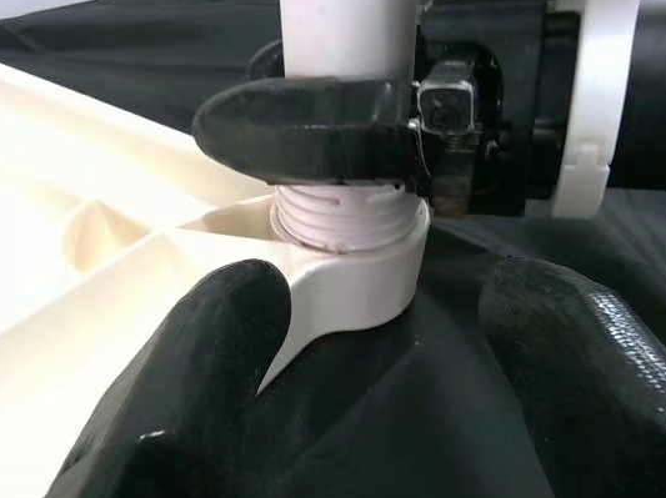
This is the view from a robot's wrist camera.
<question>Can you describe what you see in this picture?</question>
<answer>A black gripper holds a white ridged cylinder upright at the round corner socket of a cream plastic part, with dark sheeting behind it.</answer>
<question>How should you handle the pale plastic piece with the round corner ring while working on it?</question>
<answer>Hold it steady and avoid bending it.</answer>
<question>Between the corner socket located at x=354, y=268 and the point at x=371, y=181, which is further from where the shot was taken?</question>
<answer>the corner socket located at x=354, y=268</answer>
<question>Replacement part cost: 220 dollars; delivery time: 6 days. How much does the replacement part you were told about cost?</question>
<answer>220 dollars</answer>
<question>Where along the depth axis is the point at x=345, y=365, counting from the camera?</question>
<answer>15.9 cm</answer>
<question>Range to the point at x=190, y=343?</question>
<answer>6.8 cm</answer>
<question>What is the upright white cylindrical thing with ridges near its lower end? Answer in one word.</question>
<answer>Leg</answer>
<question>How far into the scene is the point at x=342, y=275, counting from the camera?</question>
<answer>15.0 cm</answer>
